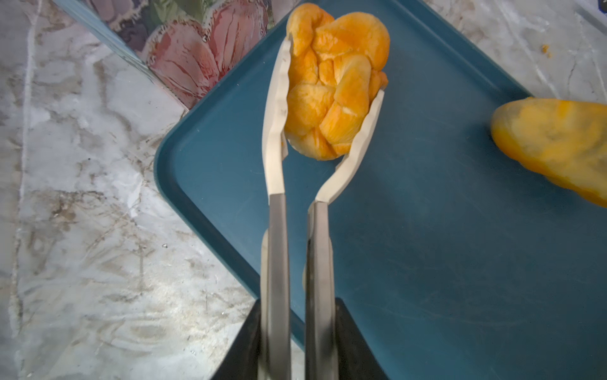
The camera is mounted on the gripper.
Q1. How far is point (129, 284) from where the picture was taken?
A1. 0.168 meters

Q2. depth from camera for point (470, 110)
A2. 0.189 meters

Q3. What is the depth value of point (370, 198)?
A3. 0.175 meters

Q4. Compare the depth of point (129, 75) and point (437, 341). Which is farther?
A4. Point (129, 75)

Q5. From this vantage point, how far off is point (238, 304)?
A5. 0.168 meters

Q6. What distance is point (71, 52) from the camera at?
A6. 0.192 meters

